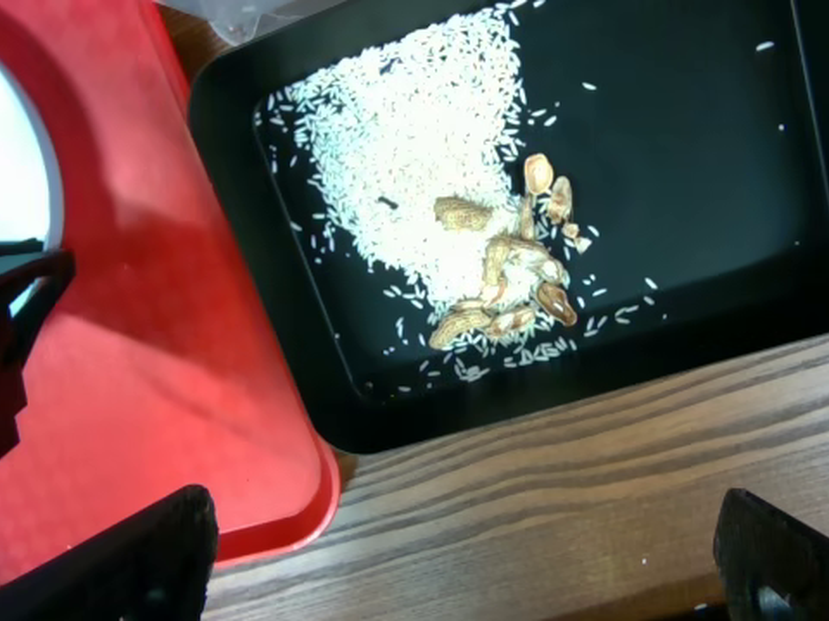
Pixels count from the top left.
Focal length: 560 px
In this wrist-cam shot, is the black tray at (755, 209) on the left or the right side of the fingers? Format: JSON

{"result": "right"}

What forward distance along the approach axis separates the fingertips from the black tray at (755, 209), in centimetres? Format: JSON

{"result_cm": 18.2}

